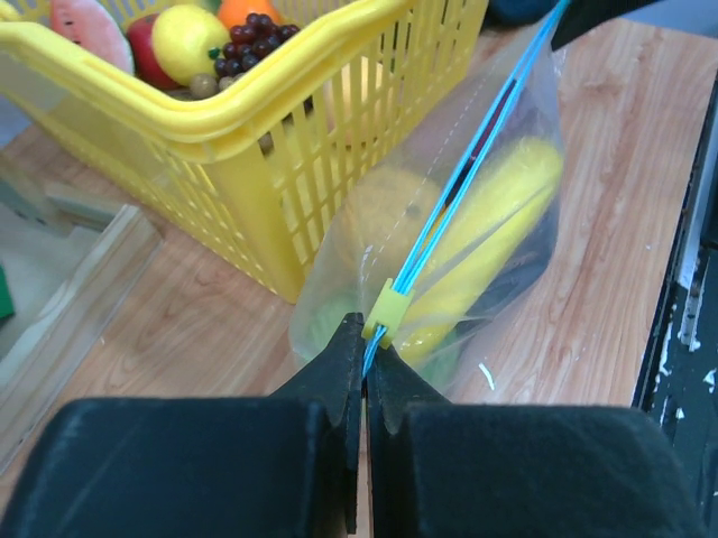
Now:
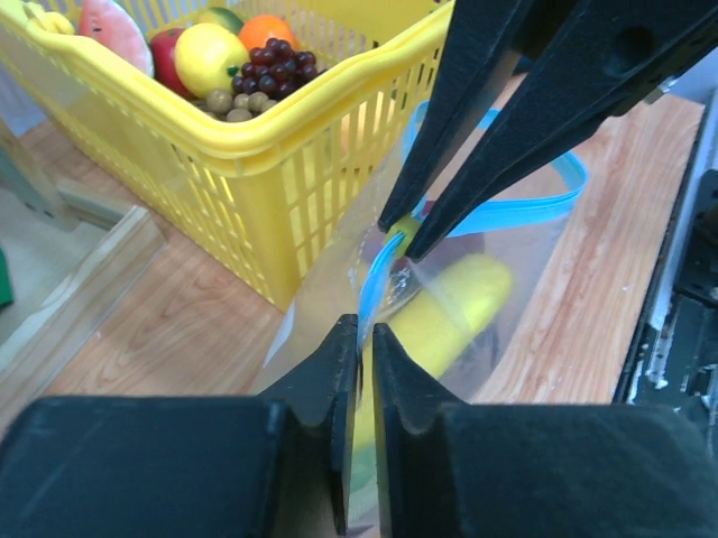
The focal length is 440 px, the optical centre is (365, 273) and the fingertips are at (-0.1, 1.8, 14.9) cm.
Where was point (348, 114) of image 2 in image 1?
[329, 82]
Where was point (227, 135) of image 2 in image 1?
[189, 115]
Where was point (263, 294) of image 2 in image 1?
[265, 285]
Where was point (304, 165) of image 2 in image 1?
[287, 143]
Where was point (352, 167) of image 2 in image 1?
[343, 142]
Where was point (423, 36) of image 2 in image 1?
out of view
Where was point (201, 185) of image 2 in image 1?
[182, 176]
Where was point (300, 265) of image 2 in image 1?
[298, 251]
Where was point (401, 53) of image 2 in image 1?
[377, 7]
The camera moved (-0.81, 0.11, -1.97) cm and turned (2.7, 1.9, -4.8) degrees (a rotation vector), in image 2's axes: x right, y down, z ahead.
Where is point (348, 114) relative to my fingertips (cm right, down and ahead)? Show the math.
In image 1: (329, 82)
Lens distortion: small
Without the rotation = (329, 82) rotated by (-2.7, -1.9, 4.8) degrees = (330, 103)
Shift in x = 330 − 348 = -18 px
Pixels from centre = 330 − 365 = -35 px
Depth = (focal length × move right − pixels from centre × move ahead) / shift = (440 × (-0.81) − (-35) × (-1.97)) / (-18) = (-356.4 − 68.95) / (-18) = -425.35 / (-18) = 23.6 cm
Right of the camera = (x − centre x) × depth / focal length = (348 − 365) × 23.6 / 440 = -0.9 cm
Down from the camera = (y − centre y) × depth / focal length = (114 − 273) × 23.6 / 440 = -8.5 cm
From the fingertips = (right, down, depth) − fingertips = (-0.9, -8.5, 23.6) − (-0.1, 1.8, 14.9) = (-0.8, -10.3, 8.7) cm
Is that point where the fingertips would close? no
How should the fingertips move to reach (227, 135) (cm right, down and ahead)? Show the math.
In image 1: (189, 115)
Lens distortion: small
Without the rotation = (189, 115) rotated by (-2.7, -1.9, 4.8) degrees = (188, 121)
Shift in x = 188 − 227 = -39 px
Pixels from centre = 188 − 365 = -177 px
Depth = (focal length × move right − pixels from centre × move ahead) / shift = (440 × (-0.81) − (-177) × (-1.97)) / (-39) = (-356.4 − 348.69) / (-39) = -705.09 / (-39) = 18.1 cm
Right of the camera = (x − centre x) × depth / focal length = (227 − 365) × 18.1 / 440 = -5.7 cm
Down from the camera = (y − centre y) × depth / focal length = (135 − 273) × 18.1 / 440 = -5.7 cm
From the fingertips = (right, down, depth) − fingertips = (-5.7, -5.7, 18.1) − (-0.1, 1.8, 14.9) = (-5.6, -7.5, 3.2) cm
Is that point where the fingertips would close? no
